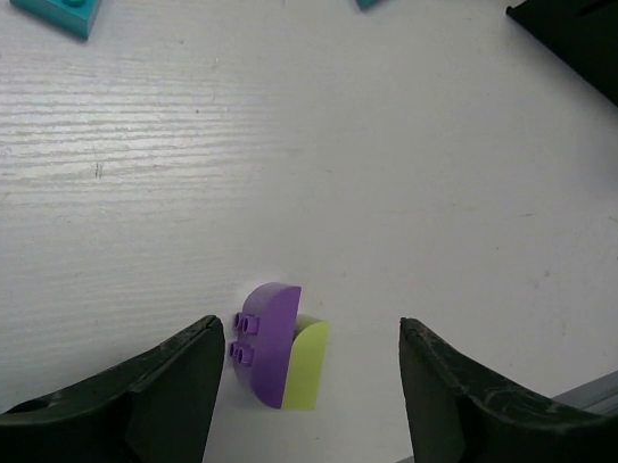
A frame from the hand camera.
### Seen by the camera, which item is not farther right, the cyan lego at (69, 19) or the purple lego at (264, 324)?
the cyan lego

### If you subtract the horizontal image position of the purple lego at (264, 324) from that of the cyan lego at (69, 19), measured from the left edge, is the result positive?
no

### Would the purple lego at (264, 324) have a smaller row number than the cyan lego at (69, 19) in an image array where row 0 is the top?
no

